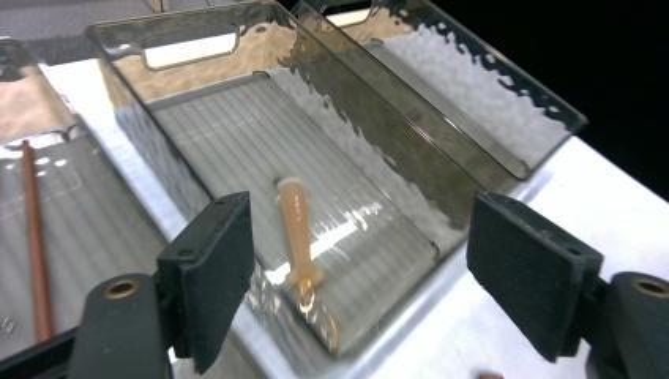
Pick the farther one: point (x=114, y=292) or point (x=314, y=321). Answer: Point (x=314, y=321)
distance camera the reddish wooden handle at (x=33, y=245)
Use centimetres. Answer: 20.3 centimeters
i need the depth for the utensil at (x=300, y=240)
Use centimetres. Answer: 24.7 centimeters
